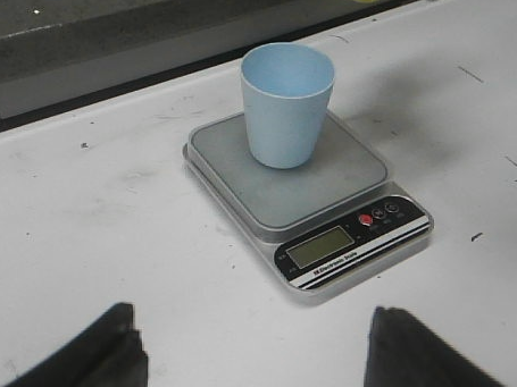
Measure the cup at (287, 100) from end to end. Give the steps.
Real size ≈ 10.0 cm
Opposite edges: (287, 43), (287, 167)
Size in pixels = 167 - 43 = 124 px
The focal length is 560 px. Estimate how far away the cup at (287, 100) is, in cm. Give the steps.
Depth = focal length * real size / size in pixels = 560 * 10.0 / 124 = 45.2 cm
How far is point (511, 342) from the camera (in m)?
0.415
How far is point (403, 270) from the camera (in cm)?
45.5
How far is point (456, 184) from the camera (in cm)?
52.9
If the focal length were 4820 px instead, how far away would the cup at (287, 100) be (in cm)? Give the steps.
Depth = focal length * real size / size in pixels = 4820 * 10.0 / 124 = 388.7 cm
